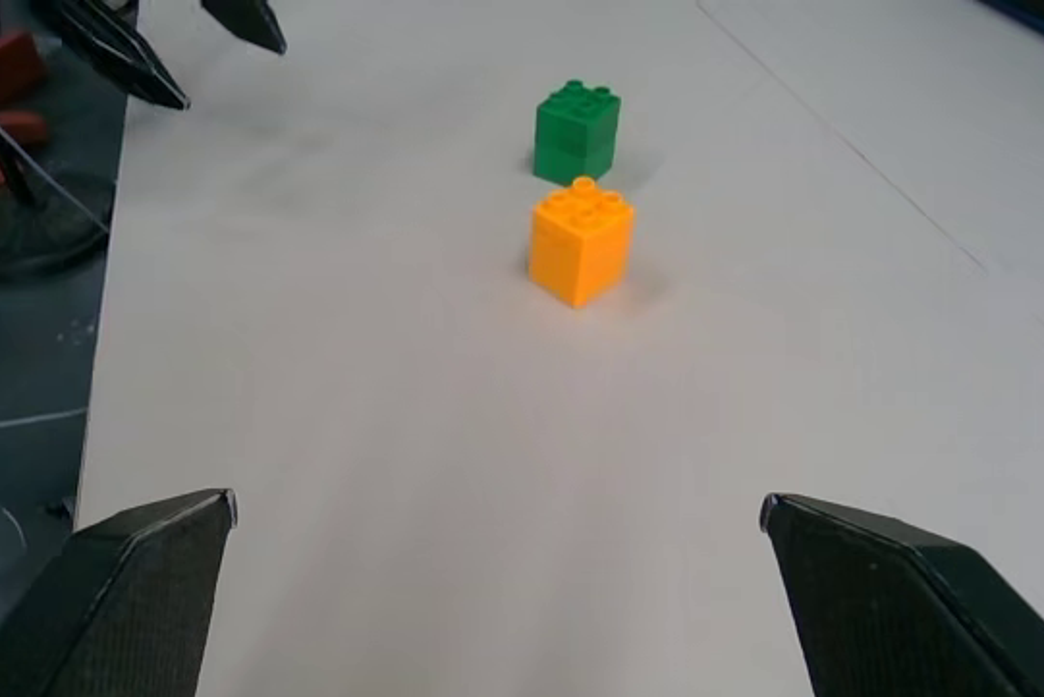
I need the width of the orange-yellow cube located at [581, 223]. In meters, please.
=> 0.040 m.
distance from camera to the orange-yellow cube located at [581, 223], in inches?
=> 12.0 in.
